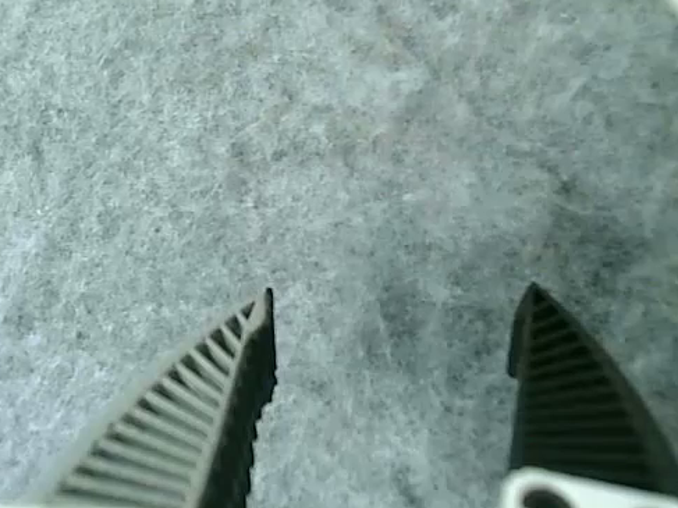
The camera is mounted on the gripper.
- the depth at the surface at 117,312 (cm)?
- The camera is 17.0 centimeters from the surface at 117,312.
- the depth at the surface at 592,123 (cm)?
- The camera is 14.0 centimeters from the surface at 592,123.
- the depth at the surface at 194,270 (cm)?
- The camera is 16.5 centimeters from the surface at 194,270.
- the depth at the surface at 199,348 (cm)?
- The camera is 11.1 centimeters from the surface at 199,348.
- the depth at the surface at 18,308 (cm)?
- The camera is 18.0 centimeters from the surface at 18,308.
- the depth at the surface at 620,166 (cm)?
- The camera is 13.7 centimeters from the surface at 620,166.
